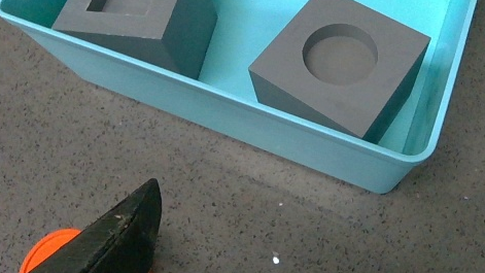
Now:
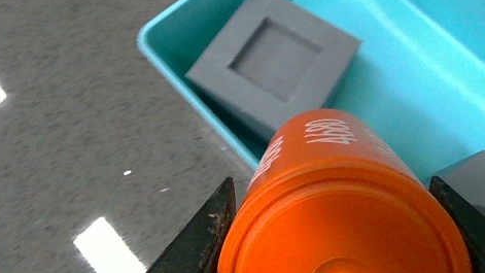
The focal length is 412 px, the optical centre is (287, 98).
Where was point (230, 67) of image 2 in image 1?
[89, 10]
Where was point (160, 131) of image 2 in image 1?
[65, 116]
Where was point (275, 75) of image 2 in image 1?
[133, 7]
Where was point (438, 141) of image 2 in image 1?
hidden
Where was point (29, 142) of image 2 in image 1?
out of view
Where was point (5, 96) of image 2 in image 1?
out of view
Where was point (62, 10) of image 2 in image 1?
out of view
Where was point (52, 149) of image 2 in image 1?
out of view
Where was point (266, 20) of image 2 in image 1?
out of view
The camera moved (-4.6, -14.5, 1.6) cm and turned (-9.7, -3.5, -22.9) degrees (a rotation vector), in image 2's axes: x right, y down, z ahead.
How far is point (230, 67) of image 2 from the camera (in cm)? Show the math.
In image 1: (89, 10)
Lens distortion: small
Corrected for the turn = (89, 10) rotated by (9.7, 3.5, 22.9) degrees = (172, -131)
Shift in y = -131 − 67 = -198 px
Pixels from centre = -131 − 98 = -229 px
Depth = (focal length × move down − pixels from centre × move ahead) ÷ shift = (412 × (-14.5) − (-229) × 1.6) ÷ (-198) = (-5974 − (-366.4)) ÷ (-198) = -5607.6 ÷ (-198) = 28.3 cm
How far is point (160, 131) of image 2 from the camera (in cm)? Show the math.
In image 1: (65, 116)
Lens distortion: small
Corrected for the turn = (65, 116) rotated by (9.7, 3.5, 22.9) degrees = (115, -35)
Shift in y = -35 − 131 = -166 px
Pixels from centre = -35 − 98 = -133 px
Depth = (focal length × move down − pixels from centre × move ahead) ÷ shift = (412 × (-14.5) − (-133) × 1.6) ÷ (-166) = (-5974 − (-212.8)) ÷ (-166) = -5761.2 ÷ (-166) = 34.7 cm
